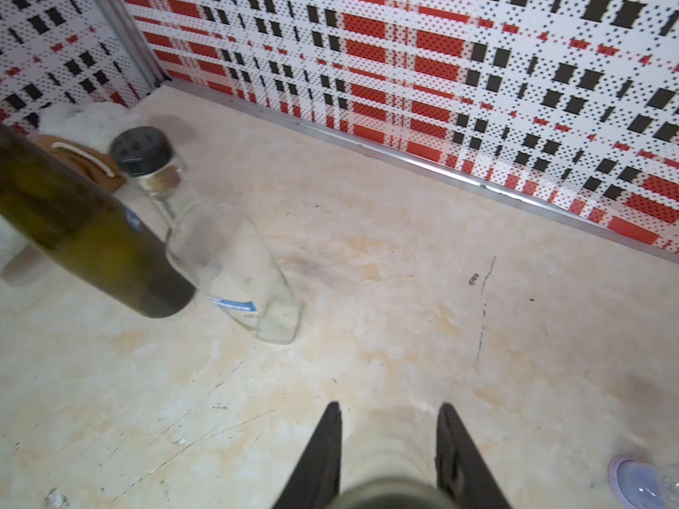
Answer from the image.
distance camera to pixel 99,15 = 64.5 cm
pixel 172,56 z-depth = 70.4 cm
pixel 172,56–pixel 91,358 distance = 59.7 cm
distance from camera to pixel 175,25 = 62.9 cm
nearer to lens (pixel 396,15 / pixel 363,72) = Pixel 396,15
camera range to pixel 91,358 = 41.6 cm
